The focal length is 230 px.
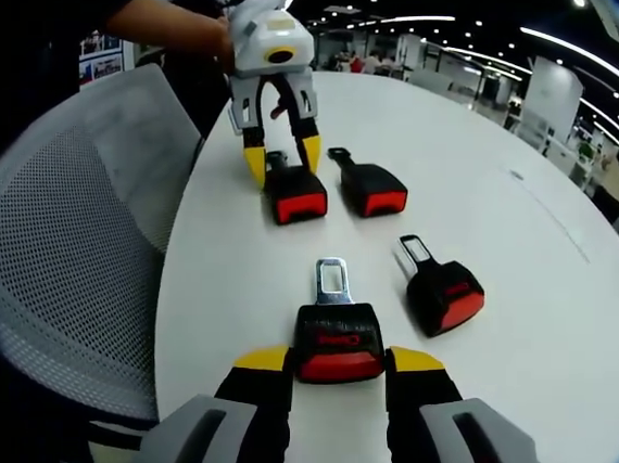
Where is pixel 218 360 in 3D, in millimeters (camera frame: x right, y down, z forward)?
(-63, 85, 128)

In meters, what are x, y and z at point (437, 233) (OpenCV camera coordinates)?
(0.131, 0.002, 0.212)

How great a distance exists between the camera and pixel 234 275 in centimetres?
17.8

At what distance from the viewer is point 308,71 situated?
22.4cm

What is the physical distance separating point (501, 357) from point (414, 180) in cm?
24.1

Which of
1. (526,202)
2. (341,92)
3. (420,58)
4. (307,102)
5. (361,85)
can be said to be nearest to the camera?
(307,102)

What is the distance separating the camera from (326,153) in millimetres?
331

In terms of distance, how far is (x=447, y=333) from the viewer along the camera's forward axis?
13.7 cm

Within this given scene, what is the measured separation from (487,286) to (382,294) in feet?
0.353

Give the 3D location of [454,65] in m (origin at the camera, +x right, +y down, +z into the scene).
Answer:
(3.402, -4.156, 3.689)

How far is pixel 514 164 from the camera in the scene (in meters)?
0.395

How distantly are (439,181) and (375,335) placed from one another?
0.263 metres

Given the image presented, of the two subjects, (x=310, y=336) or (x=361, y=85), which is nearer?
(x=310, y=336)

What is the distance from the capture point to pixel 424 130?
0.457 meters

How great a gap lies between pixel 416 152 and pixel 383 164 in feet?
0.319

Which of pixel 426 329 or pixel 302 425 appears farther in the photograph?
pixel 426 329

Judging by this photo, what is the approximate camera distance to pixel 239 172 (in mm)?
291

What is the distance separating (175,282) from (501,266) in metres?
0.316

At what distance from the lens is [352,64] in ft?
14.610

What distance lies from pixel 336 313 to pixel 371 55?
647.6 centimetres

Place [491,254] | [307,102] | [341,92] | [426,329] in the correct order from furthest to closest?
[341,92], [307,102], [491,254], [426,329]

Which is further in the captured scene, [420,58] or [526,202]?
[420,58]

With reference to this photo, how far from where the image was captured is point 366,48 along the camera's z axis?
440.6cm
